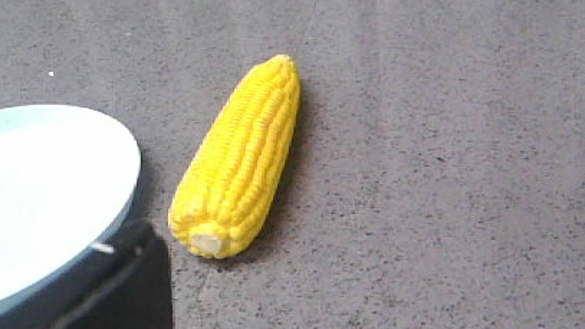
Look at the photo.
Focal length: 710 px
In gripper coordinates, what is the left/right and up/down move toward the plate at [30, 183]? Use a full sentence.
The in-plane displacement from the gripper axis to the plate at [30, 183] amounts to 227 millimetres to the left and 152 millimetres down.

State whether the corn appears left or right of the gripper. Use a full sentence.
The corn is positioned to the gripper's left.

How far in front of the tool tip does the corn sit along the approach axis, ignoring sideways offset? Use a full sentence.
Depth-wise, along the approach, the corn lies in front of the fingers by 227 millimetres.

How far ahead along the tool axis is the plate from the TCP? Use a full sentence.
The gripper's remaining advance to be level with the plate is 299 millimetres.

